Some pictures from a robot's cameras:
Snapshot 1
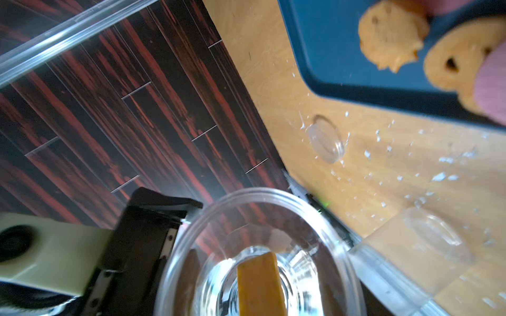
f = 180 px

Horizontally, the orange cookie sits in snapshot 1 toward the right.
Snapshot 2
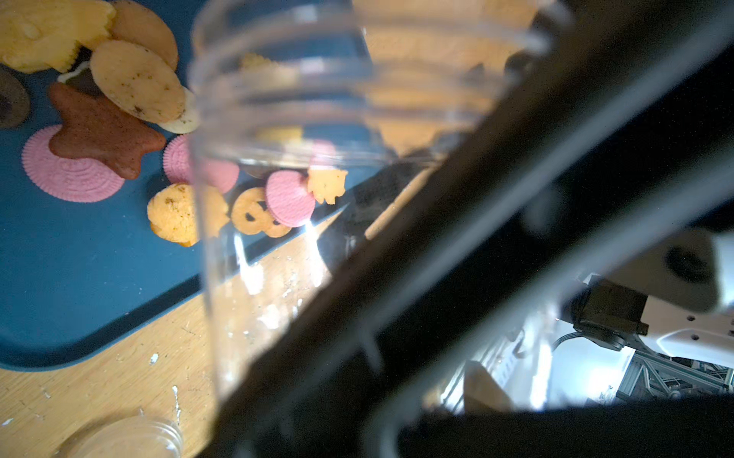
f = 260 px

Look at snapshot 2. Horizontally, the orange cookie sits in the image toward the left.
